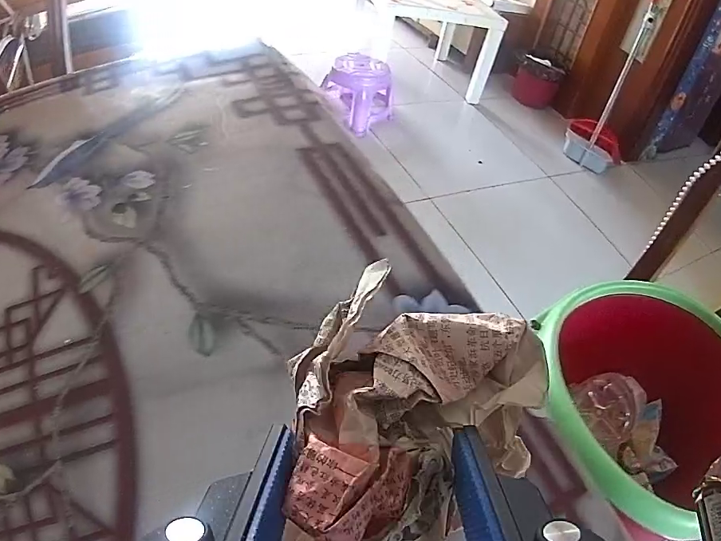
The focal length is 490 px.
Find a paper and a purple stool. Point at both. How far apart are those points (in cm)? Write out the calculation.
Paper: pixel (372, 489), depth: about 10.3 cm
Purple stool: pixel (358, 79), depth: about 163.3 cm
Gap in the image plane: about 91.3 cm
Depth gap = 163.3 - 10.3 = 153.0 cm
Straight-line distance = sqrt(gap in the image plane^2 + depth gap^2) = sqrt(91.3^2 + 153.0^2) = 178.2 cm
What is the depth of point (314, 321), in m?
0.310
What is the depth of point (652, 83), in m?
1.707
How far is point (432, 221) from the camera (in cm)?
151.7
